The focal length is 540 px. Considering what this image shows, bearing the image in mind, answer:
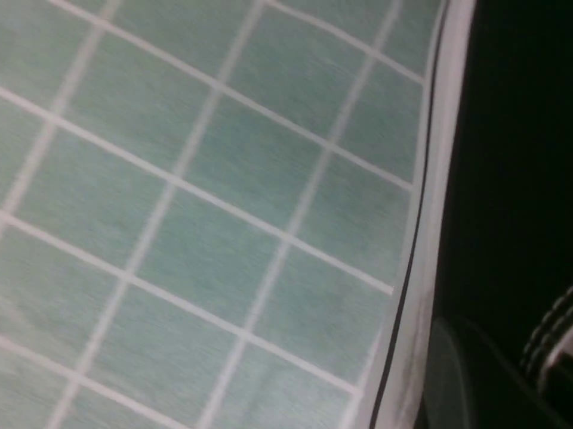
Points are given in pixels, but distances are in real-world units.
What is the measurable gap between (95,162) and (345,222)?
9.7cm

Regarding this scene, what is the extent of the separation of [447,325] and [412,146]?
0.12 metres

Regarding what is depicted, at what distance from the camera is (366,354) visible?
0.677 feet

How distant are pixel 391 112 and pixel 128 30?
0.11m

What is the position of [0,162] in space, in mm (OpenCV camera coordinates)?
(-104, -19, 193)

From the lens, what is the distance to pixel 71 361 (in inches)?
7.46

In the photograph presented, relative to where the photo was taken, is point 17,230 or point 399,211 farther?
point 399,211

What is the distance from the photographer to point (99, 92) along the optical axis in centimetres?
20.1

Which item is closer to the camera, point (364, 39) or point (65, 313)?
point (65, 313)

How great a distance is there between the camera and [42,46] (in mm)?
199

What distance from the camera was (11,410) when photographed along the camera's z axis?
185 mm

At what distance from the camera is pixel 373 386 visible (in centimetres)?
20.4

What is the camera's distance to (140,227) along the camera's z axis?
0.20 metres

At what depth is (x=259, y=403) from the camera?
19.8 centimetres

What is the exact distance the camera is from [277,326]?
0.665ft

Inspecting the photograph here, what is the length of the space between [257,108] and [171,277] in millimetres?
73

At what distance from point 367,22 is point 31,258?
0.16m

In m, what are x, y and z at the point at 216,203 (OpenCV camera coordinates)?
(-0.027, -0.004, 0.204)

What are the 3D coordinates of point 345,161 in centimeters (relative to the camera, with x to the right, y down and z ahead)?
(2.3, -2.1, 21.4)

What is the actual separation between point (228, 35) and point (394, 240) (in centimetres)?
10.3

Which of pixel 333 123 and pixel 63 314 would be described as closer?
pixel 63 314
